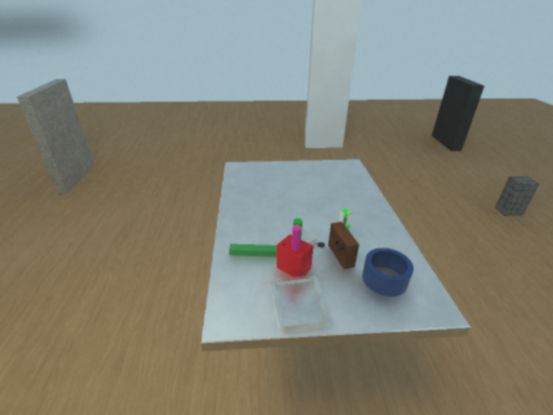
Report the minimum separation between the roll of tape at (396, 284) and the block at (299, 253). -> 113 mm
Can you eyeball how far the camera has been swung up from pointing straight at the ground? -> 56°
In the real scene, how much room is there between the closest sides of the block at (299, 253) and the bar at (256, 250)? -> 18 mm
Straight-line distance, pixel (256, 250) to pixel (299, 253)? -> 129 mm
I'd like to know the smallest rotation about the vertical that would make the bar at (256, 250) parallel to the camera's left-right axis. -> 2°
